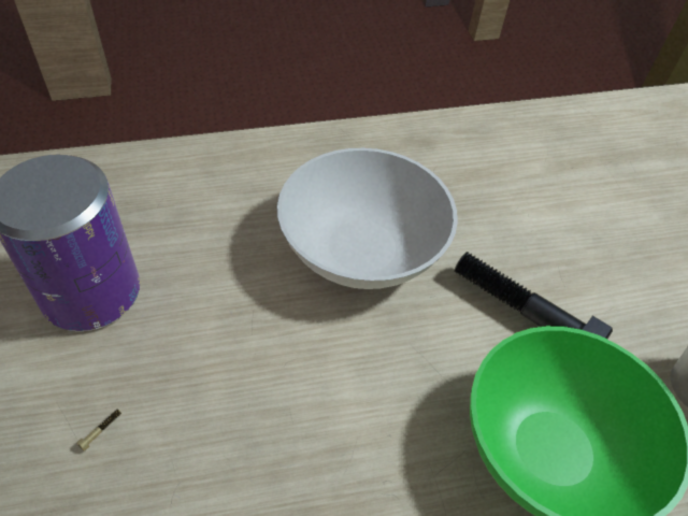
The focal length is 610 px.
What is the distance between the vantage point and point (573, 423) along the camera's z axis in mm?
415

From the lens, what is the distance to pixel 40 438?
38.8 centimetres

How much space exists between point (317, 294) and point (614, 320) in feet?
0.741

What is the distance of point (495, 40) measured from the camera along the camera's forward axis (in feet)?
7.635

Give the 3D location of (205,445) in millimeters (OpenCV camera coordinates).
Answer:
(-89, 121, 393)

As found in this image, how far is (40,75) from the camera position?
2.044m

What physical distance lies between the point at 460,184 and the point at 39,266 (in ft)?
1.161

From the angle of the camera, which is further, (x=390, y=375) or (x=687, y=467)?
(x=390, y=375)

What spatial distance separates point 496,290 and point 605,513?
6.41 inches

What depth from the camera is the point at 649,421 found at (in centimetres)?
39.3

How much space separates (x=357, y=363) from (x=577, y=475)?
0.516ft

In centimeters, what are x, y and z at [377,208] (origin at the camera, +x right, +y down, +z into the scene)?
(2.8, -4.2, 52.2)

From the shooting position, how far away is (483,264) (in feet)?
1.536

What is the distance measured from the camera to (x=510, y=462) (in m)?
0.394

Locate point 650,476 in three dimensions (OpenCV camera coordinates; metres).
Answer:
(0.183, 0.131, 0.376)

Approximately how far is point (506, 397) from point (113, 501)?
25.9 cm

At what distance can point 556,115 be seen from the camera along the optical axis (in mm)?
628

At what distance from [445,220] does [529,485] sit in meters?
0.196

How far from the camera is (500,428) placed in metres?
0.407
